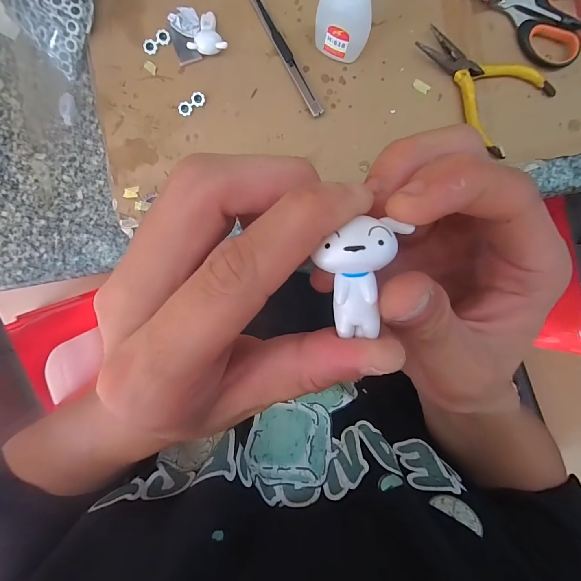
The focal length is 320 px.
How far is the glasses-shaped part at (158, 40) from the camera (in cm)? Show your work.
Opposite edges: (143, 51), (169, 33)
Actual size parallel to the image plane ≈ 2.9 cm
Size in the image = sqrt((169 - 143)^2 + (51 - 33)^2) = 32 px
Distance = focal length * actual size / size in the image = 320 * 2.9 / 32 = 29.0 cm
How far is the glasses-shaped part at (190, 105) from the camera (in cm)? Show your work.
Opposite edges: (178, 113), (204, 95)
Actual size parallel to the image plane ≈ 2.9 cm
Size in the image = sqrt((204 - 178)^2 + (113 - 95)^2) = 32 px
Distance = focal length * actual size / size in the image = 320 * 2.9 / 32 = 29.0 cm
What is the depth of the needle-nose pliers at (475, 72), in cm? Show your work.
Opposite edges: (431, 25), (502, 159)
Actual size parallel to the image plane ≈ 13.3 cm
Size in the image = sqrt((502 - 431)^2 + (159 - 25)^2) = 152 px
Distance = focal length * actual size / size in the image = 320 * 13.3 / 152 = 28.0 cm
